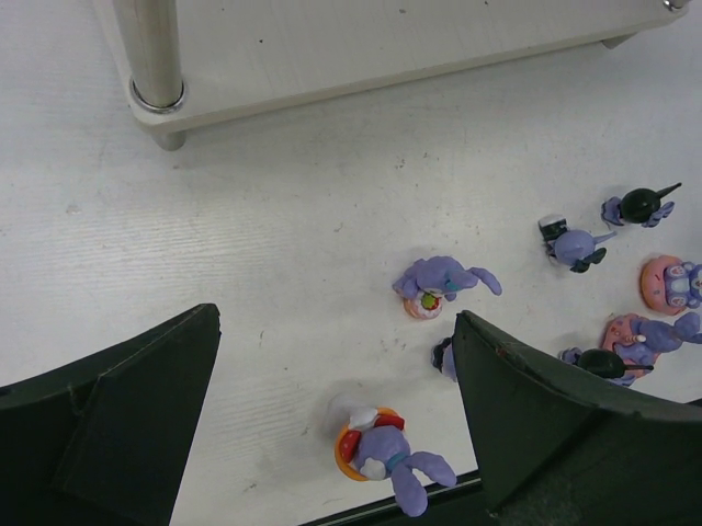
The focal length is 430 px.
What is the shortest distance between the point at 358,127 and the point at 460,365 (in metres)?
0.258

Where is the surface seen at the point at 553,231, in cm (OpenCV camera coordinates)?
(18.7, -3.3, 39.2)

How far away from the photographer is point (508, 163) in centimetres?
39.7

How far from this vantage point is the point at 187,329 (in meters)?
0.120

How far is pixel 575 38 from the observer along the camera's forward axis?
353mm

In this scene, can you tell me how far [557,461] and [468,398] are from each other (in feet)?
0.176

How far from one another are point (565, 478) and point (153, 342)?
92 millimetres

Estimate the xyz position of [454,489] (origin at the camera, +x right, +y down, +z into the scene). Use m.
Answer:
(0.088, 0.184, 0.356)

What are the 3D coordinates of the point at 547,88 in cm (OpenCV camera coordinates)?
(19.6, -17.7, 42.0)

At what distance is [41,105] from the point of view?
0.278m

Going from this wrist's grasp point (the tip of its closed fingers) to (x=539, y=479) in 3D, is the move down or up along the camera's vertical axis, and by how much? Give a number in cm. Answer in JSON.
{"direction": "down", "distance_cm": 2.4}

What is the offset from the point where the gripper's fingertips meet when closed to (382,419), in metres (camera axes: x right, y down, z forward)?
(0.027, 0.083, 0.136)

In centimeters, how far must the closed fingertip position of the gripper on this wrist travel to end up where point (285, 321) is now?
17.7

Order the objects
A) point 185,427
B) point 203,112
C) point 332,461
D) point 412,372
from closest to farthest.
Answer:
point 185,427
point 203,112
point 332,461
point 412,372

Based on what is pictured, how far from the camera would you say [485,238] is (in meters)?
0.383

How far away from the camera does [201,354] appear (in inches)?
5.21

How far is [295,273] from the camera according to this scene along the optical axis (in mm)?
325

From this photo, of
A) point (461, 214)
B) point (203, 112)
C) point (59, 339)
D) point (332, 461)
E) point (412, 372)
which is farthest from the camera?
point (461, 214)

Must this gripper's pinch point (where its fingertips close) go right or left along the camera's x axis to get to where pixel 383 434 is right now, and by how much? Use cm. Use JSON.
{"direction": "right", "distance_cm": 2.7}

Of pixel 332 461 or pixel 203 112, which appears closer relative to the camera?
pixel 203 112

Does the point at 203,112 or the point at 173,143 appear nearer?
the point at 203,112

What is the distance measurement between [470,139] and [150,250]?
11.03 inches

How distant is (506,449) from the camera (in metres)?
0.099

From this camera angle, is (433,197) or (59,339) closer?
(59,339)

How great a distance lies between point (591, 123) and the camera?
1.427 feet

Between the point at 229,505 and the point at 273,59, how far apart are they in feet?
0.980

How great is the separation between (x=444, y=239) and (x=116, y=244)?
0.252 m
